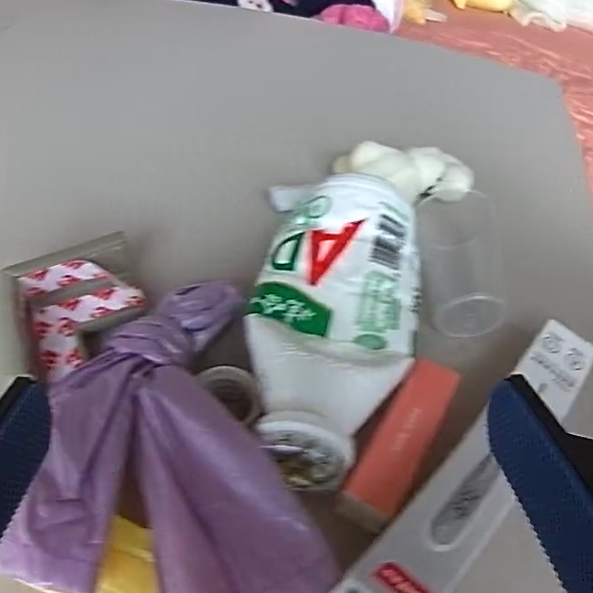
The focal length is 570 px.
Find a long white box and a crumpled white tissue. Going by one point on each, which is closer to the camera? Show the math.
Long white box: pixel (444, 512), depth ≈ 15.0 cm
Crumpled white tissue: pixel (407, 163), depth ≈ 28.5 cm
Depths: 15.0 < 28.5
Closer to the camera: long white box
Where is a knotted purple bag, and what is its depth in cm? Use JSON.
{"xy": [170, 484], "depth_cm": 15.1}
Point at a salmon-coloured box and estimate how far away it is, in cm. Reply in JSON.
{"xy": [403, 425], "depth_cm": 18.5}
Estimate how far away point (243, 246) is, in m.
0.268
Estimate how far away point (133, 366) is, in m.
0.181
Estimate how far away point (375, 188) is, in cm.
24.2
